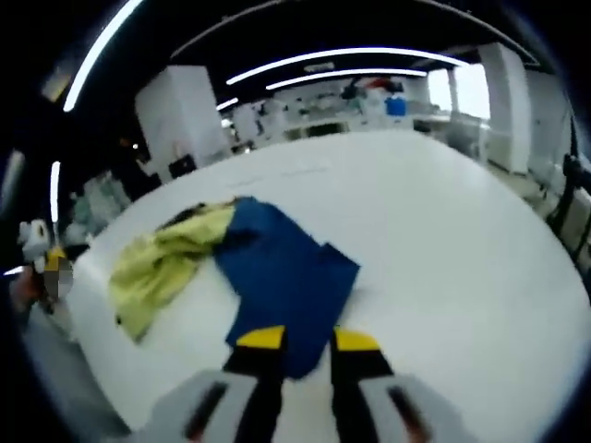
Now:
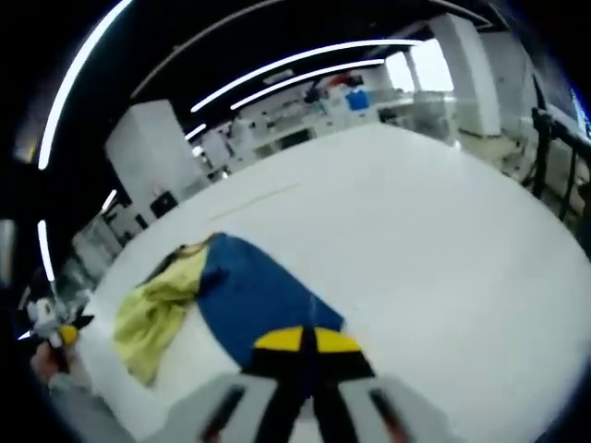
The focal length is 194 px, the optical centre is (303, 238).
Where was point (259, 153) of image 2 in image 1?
[288, 136]
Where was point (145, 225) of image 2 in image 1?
[160, 183]
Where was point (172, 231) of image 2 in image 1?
[190, 191]
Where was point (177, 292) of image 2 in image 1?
[194, 244]
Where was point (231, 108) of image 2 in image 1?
[266, 88]
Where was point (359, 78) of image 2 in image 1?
[399, 86]
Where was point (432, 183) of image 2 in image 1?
[462, 195]
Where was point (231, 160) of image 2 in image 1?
[258, 137]
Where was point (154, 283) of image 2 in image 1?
[168, 232]
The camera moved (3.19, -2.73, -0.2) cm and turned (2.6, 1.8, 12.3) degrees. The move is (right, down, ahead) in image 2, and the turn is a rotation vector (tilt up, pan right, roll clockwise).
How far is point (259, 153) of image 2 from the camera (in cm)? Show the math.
Same point in image 1: (288, 136)
Lens distortion: too large to triangulate
Estimated depth ~ 233.1 cm
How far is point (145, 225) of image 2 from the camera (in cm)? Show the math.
Same point in image 1: (160, 183)
Lens distortion: too large to triangulate
Estimated depth ~ 261.7 cm
